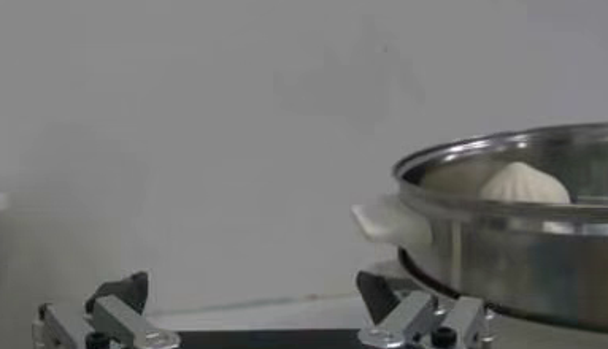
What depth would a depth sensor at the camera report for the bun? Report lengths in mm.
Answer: about 503 mm
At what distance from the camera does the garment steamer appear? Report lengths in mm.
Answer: not visible
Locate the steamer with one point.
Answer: column 604, row 233
